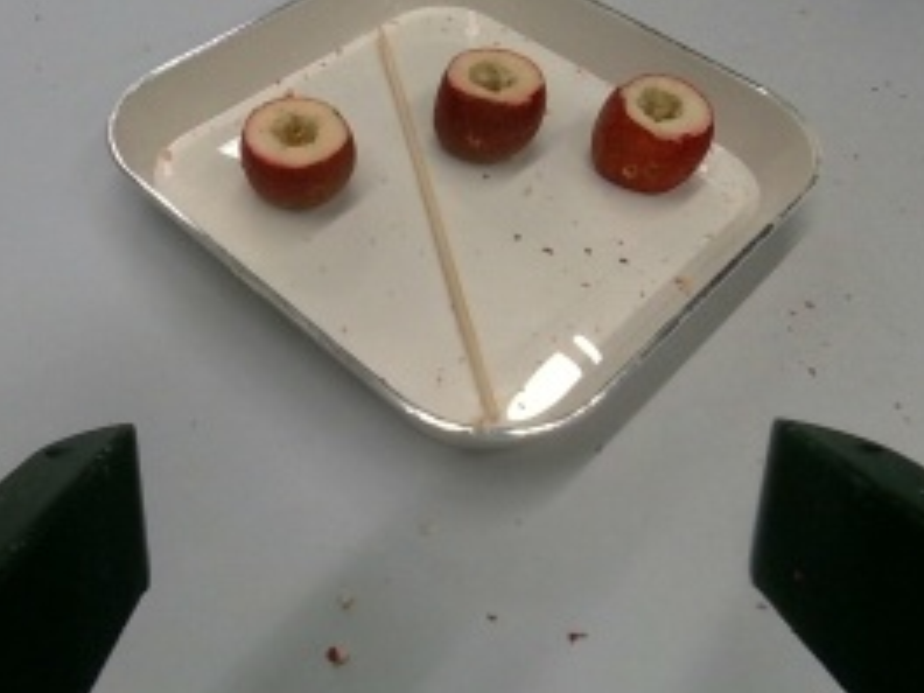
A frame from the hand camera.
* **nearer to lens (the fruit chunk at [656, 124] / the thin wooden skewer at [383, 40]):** The fruit chunk
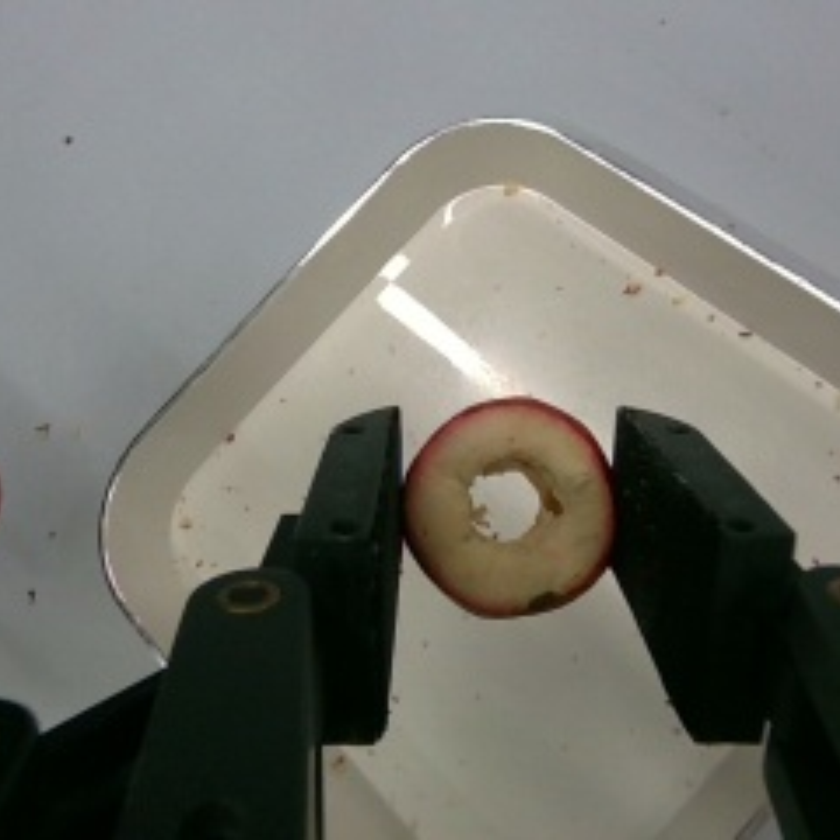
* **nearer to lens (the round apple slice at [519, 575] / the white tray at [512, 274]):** The round apple slice
